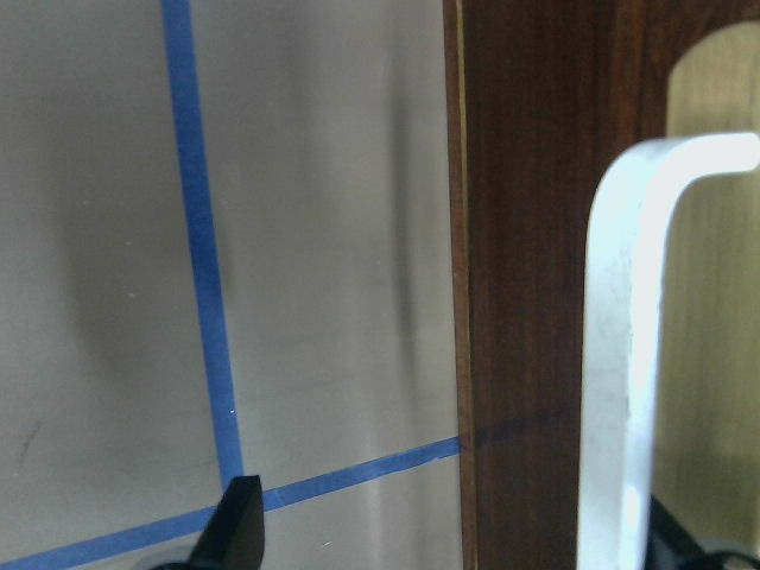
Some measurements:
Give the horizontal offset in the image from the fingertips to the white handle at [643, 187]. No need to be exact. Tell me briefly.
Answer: Should be 0.05 m right.
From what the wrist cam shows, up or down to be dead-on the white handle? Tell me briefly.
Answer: Up, in the camera frame.
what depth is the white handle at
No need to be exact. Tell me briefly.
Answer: 0.12 m.
